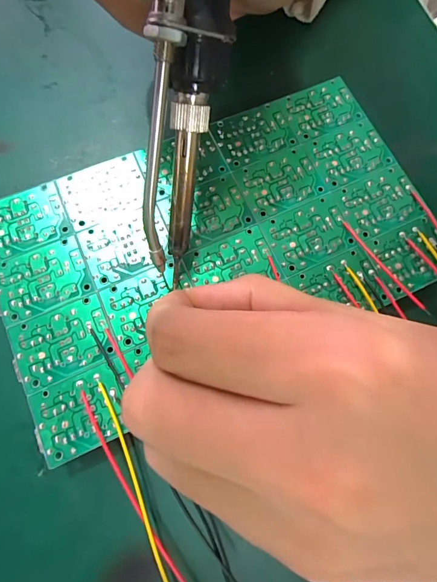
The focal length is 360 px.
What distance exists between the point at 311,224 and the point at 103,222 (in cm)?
8.6

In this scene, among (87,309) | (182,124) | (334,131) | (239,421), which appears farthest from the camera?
(334,131)

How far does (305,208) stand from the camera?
0.149 meters

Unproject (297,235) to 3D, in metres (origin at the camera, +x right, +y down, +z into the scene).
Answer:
(0.032, -0.024, 0.147)

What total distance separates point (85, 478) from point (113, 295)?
6.7 cm

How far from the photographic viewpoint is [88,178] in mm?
144

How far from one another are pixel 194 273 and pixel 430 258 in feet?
0.316

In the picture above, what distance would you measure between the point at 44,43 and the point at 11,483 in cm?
20.1

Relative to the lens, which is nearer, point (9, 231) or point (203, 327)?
point (203, 327)

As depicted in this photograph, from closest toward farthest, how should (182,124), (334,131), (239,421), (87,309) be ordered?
(239,421) → (182,124) → (87,309) → (334,131)

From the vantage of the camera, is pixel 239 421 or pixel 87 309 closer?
pixel 239 421

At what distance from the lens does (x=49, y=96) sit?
16.5 centimetres

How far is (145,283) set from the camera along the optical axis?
0.139 meters

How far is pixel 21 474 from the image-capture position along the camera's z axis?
135 millimetres

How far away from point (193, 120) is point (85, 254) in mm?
68

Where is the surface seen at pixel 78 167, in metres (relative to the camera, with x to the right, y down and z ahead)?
(-0.066, -0.059, 0.160)

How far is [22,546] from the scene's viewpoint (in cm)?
13.2

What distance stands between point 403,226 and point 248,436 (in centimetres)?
11.8

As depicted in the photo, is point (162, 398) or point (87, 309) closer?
point (162, 398)

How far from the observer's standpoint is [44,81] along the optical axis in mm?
167

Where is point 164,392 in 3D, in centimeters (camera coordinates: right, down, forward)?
(-1.3, 2.3, 8.6)

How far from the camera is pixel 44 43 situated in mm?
169

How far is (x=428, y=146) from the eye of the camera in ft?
0.574
